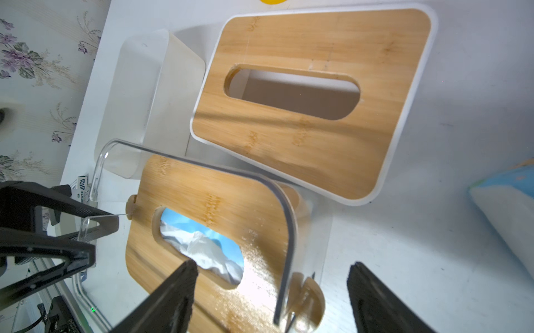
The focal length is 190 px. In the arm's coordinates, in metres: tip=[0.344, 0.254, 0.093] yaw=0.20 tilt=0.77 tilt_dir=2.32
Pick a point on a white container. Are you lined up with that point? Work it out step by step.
White container: pixel (138, 109)
Spot straight below the gripper: (279, 264)
Offset right in the picture: about -0.288 m
Offset up in the picture: about 0.176 m
Picture right, in the arm's axes = (cos(yaw), sin(yaw)) = (cos(0.20), sin(0.20)) = (0.980, 0.199)
Picture up, in the arm's axes = (-sin(yaw), cos(yaw)) = (-0.199, 0.980)
Move = offset right * picture right + offset up * picture up = -0.288 * (0.980, 0.199) + 0.176 * (-0.199, 0.980) = (-0.317, 0.115) m
Target = tip + move = (0.344, 0.254) + (-0.317, 0.115) = (0.027, 0.369) m
Length of the move = sqrt((-0.317)^2 + 0.115^2) = 0.337 m
Lined up (within 0.02 m)? 0.337 >= 0.02, so no
